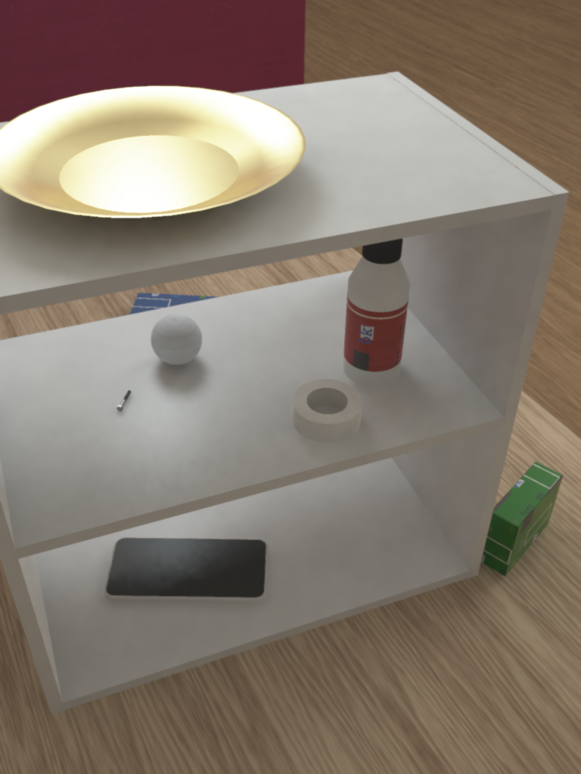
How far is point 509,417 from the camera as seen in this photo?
661mm

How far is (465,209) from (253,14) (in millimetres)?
785

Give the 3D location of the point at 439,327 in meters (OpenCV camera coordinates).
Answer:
(0.130, -0.052, 0.727)

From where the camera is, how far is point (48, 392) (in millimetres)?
678

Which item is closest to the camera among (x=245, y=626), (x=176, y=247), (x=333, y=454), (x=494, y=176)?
(x=176, y=247)

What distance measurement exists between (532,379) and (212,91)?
1.610m

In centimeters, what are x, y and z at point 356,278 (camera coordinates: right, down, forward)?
(5.1, -8.3, 64.1)

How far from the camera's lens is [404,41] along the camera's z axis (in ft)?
13.671

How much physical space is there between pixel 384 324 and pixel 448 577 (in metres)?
0.268

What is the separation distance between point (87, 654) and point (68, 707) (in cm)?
4.5

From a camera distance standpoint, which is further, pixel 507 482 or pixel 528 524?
pixel 507 482

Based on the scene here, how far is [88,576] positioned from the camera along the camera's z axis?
2.529ft

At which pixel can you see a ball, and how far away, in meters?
(176,339), 0.679 meters

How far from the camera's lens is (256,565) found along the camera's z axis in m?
0.772

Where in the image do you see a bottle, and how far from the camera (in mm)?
(376, 315), 644 mm

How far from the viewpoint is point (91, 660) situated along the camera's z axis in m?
0.703

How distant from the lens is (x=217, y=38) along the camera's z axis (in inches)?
45.81

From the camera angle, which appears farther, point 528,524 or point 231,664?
point 528,524

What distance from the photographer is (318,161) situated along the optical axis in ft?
1.886
